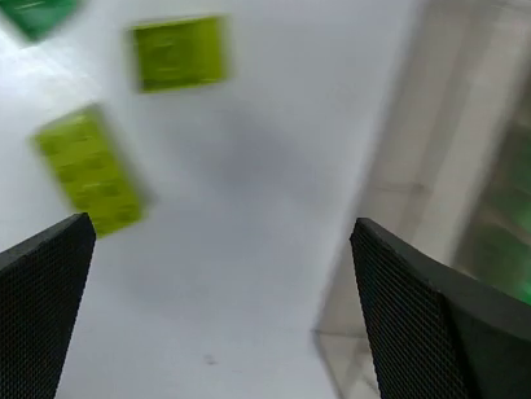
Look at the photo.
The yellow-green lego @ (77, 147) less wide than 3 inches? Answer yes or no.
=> Yes.
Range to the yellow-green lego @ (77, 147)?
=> Depth: 9.8 inches.
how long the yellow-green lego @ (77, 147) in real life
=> Looks like 2.5 inches.
